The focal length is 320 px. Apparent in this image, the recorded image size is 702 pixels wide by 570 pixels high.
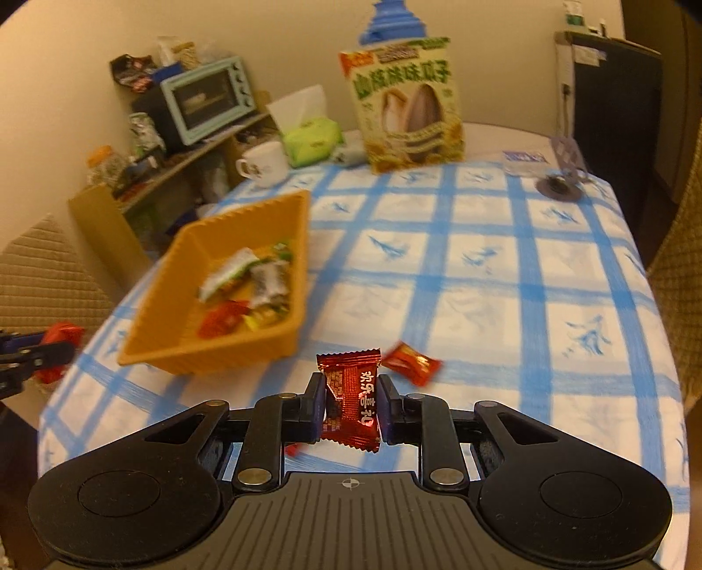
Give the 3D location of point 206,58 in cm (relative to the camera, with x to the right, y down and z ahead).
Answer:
(-60.6, -103.4, 99.5)

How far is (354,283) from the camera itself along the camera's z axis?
1.243ft

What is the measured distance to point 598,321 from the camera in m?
0.264

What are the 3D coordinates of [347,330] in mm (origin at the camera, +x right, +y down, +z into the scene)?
(-3, 28, 332)

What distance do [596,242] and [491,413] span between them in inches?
15.70

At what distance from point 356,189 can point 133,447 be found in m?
0.559

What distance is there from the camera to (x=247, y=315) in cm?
36.8

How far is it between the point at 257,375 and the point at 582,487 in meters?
0.303

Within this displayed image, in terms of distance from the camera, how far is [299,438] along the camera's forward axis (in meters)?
0.088

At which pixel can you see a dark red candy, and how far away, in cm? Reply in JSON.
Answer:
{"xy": [353, 401], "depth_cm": 13.4}

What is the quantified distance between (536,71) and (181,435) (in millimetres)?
1305

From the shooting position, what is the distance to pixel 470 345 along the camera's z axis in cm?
28.7

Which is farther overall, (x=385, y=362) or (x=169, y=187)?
(x=169, y=187)

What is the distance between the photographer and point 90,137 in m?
0.857

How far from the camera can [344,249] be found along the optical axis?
1.425ft

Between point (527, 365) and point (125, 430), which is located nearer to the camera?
point (527, 365)

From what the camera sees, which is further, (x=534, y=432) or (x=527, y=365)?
(x=527, y=365)

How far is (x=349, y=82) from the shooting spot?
45.5cm
